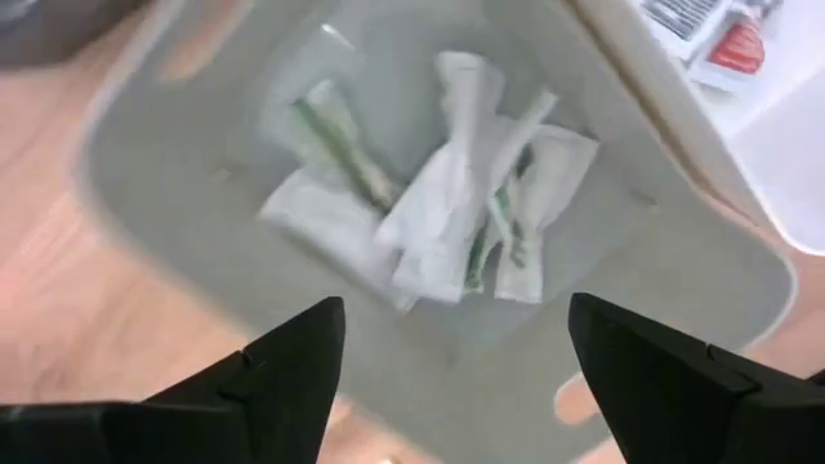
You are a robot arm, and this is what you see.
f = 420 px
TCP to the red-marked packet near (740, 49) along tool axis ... 8cm
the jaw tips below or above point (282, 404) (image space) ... above
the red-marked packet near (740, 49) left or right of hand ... right
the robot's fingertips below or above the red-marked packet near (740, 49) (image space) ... below
